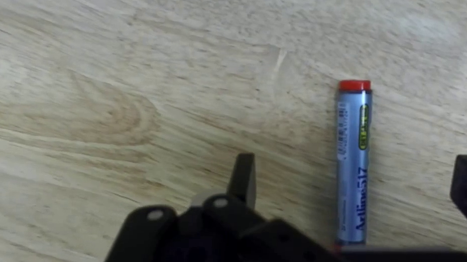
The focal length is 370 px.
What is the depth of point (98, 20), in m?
0.20
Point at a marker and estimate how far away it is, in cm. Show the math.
Position in the image: (354, 153)
Endpoints: (337, 162), (368, 162)
Apparent size = 368 - 337 = 31 px
True size ≈ 1.7 cm
Distance = focal length × true size / apparent size = 370 × 1.7 / 31 = 20.3 cm
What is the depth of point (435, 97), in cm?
21.3
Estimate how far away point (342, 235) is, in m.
0.21
